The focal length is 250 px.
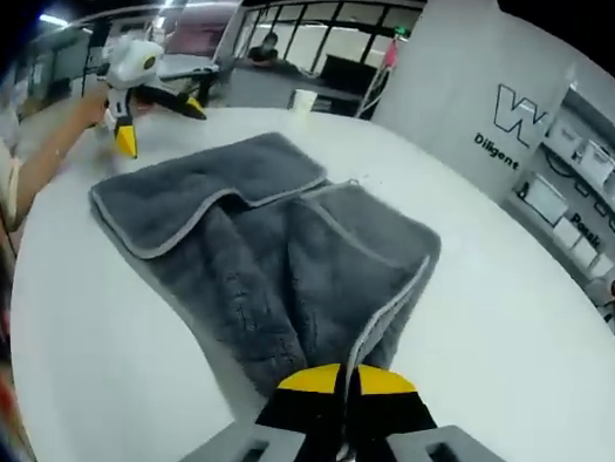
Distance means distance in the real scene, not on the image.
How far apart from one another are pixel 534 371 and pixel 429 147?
2.59 meters

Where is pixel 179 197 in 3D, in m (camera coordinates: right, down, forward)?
(-0.146, -0.040, 0.253)

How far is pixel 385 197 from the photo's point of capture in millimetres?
430

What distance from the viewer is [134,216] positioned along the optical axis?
0.726ft

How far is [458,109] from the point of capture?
77.55 inches

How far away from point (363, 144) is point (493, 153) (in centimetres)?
209.9

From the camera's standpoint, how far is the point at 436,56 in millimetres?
1878

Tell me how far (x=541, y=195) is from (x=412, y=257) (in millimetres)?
2074

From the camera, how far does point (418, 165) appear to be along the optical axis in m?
0.70

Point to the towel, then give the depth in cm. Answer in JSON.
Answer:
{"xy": [267, 237], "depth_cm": 25.0}

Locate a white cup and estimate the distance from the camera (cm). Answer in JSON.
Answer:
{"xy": [303, 100], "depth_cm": 72.3}

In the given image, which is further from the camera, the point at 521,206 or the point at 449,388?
the point at 521,206

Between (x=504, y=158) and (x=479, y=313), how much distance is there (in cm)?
242.4

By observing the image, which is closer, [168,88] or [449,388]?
[449,388]

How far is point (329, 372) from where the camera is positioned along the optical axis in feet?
0.30

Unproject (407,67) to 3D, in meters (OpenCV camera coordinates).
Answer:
(1.003, -1.828, 2.119)

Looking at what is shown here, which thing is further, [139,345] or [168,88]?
[168,88]

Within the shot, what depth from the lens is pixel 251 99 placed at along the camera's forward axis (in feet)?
7.79

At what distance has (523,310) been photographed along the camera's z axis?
0.28m
